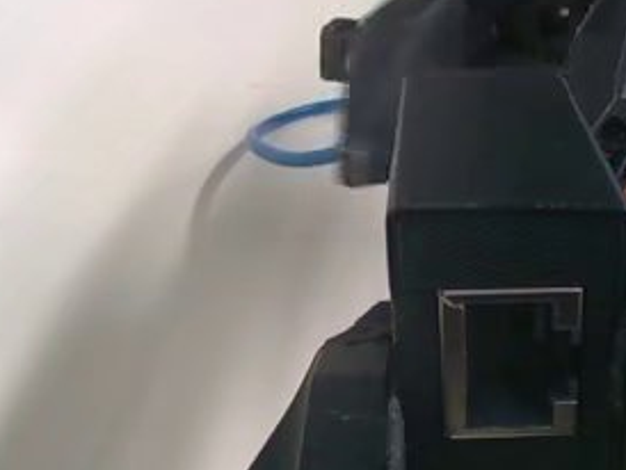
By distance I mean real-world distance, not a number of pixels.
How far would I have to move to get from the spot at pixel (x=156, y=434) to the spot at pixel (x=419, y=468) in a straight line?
0.187 metres
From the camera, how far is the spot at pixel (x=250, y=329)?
0.301 metres
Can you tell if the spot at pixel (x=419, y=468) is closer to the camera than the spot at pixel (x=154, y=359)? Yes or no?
yes
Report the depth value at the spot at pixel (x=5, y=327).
0.260 metres
